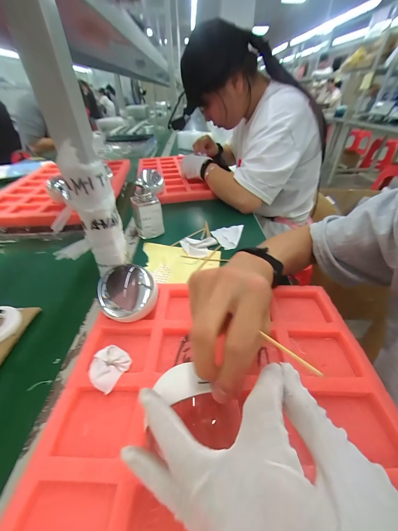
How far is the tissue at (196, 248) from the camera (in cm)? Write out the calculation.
Edge pixels: (180, 245), (217, 243)
Actual span ≈ 8.1 cm
Span in the image = √((217 − 180)² + (245 − 243)²) = 37 px
Focal length ≈ 210 px
Distance = focal length × actual span / span in the image = 210 × 8.1 / 37 = 46.0 cm
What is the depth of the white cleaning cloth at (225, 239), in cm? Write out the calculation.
Edge pixels: (210, 233), (242, 233)
Actual span ≈ 7.4 cm
Span in the image = 242 − 210 = 32 px
Distance = focal length × actual span / span in the image = 210 × 7.4 / 32 = 48.6 cm
